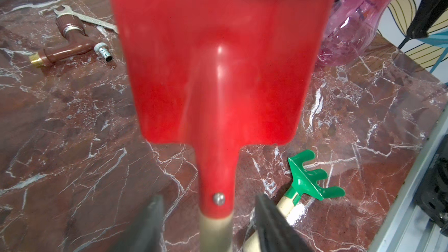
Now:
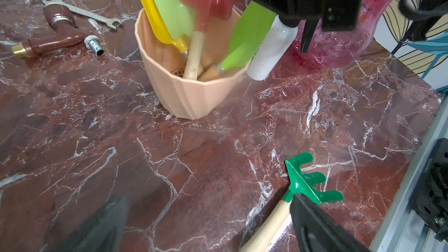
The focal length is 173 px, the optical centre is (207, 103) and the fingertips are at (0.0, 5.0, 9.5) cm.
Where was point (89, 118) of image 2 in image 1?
[101, 121]
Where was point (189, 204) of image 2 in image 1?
[196, 200]
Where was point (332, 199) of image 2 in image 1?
[335, 195]
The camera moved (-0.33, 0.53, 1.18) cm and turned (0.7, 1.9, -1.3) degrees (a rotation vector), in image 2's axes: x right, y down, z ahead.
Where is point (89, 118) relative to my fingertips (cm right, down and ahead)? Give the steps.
Same point in image 1: (101, 121)
Lens distortion: small
With the camera's turn undone = (101, 121) rotated by (-0.7, -1.9, 1.3) degrees = (92, 121)
Disparity in x = 92 - 89 = 3 px, too small to triangulate
Depth by eye ~ 25.2 cm
Right of the camera ~ -17.4 cm
Down from the camera ~ 2.1 cm
From the fingertips = (right, down, depth) - fingertips = (-17.4, 2.1, 25.2) - (0.0, 5.0, 9.5) = (-17.4, -2.9, 15.7) cm
Would closing now pinch that exact spot? no
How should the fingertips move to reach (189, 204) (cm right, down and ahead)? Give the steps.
Same point in image 1: (196, 200)
Lens distortion: small
With the camera's turn undone = (196, 200) rotated by (-0.7, -1.9, 1.3) degrees = (188, 203)
Disparity in x = 188 - 189 = -1 px, too small to triangulate
Depth by eye ~ 22.9 cm
Right of the camera ~ -2.5 cm
Down from the camera ~ 12.5 cm
From the fingertips = (right, down, depth) - fingertips = (-2.5, 12.5, 22.9) - (0.0, 5.0, 9.5) = (-2.5, 7.5, 13.4) cm
Would closing now pinch that exact spot? no
